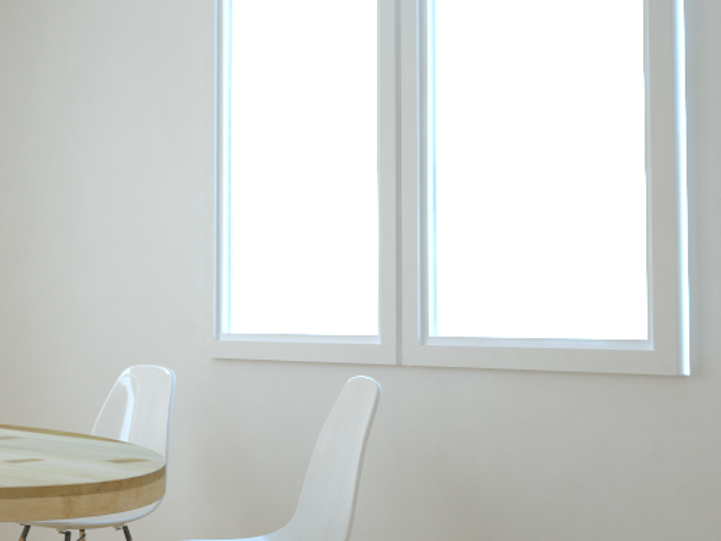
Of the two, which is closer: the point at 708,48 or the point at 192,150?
the point at 708,48

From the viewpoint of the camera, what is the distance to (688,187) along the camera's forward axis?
350cm

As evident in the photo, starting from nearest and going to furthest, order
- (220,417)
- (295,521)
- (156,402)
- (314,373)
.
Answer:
(295,521)
(156,402)
(314,373)
(220,417)

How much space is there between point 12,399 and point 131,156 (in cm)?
132

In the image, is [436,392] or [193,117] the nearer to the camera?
[436,392]

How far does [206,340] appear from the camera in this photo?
4.68m

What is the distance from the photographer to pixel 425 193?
4.05 meters

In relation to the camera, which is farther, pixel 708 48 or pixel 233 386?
pixel 233 386

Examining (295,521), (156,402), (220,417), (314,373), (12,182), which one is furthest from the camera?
(12,182)

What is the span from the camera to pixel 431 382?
4.05 metres

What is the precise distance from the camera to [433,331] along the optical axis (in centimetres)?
406

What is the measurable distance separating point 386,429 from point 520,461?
515 millimetres

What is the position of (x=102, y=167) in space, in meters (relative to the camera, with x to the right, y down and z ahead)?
(-1.07, -0.43, 5.20)

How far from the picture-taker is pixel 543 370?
3.78 m

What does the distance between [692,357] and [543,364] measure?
17.1 inches

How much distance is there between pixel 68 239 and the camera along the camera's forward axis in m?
5.35

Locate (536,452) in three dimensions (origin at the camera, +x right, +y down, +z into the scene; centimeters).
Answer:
(51, 53, 379)

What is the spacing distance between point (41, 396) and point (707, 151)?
3.16 meters

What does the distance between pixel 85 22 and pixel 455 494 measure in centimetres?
264

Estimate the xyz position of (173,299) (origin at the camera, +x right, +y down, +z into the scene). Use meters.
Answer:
(-0.72, 0.11, 4.88)

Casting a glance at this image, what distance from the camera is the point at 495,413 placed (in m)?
3.89

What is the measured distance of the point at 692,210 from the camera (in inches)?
137

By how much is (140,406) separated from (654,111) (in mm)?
1751
